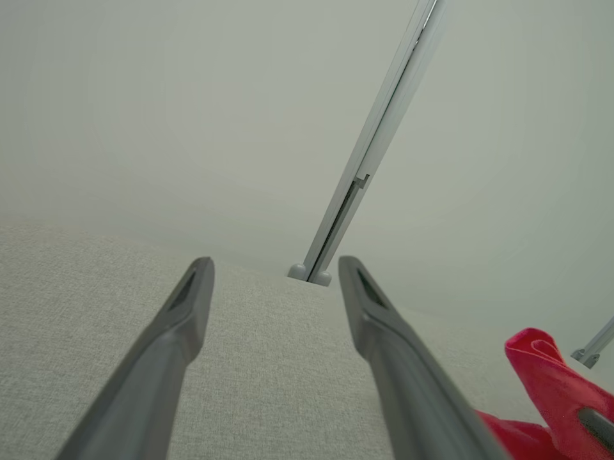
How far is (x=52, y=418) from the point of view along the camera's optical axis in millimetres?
167

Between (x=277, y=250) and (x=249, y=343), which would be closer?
(x=249, y=343)

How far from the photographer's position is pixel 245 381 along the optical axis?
0.245 m

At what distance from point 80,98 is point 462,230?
90.9 cm

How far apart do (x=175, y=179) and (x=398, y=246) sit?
1.842ft

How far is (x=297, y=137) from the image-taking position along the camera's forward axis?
0.675 meters

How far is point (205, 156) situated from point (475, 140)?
60.1 cm

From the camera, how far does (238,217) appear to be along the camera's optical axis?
0.727 meters

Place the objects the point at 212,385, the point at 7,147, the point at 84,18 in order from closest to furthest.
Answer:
the point at 212,385
the point at 84,18
the point at 7,147

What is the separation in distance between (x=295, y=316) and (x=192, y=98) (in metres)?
0.489

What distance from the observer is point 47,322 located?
0.736 ft

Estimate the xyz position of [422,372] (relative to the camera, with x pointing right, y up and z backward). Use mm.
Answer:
(24, -30, -66)

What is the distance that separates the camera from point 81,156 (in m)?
0.619

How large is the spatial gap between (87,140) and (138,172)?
113 millimetres

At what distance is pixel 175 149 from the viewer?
64.4 cm

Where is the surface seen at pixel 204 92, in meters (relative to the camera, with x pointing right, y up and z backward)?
(-0.200, 0.270, -0.612)

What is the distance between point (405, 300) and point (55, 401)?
2.779 feet

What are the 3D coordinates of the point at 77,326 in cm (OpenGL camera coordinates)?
(-18.3, -7.7, -23.2)

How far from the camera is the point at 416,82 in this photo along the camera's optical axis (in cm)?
66.9

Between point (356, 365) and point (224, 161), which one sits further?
point (224, 161)

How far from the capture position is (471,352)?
1.445 feet

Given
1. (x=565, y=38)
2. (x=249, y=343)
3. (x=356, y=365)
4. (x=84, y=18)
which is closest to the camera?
(x=249, y=343)

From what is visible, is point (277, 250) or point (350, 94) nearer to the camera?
point (350, 94)
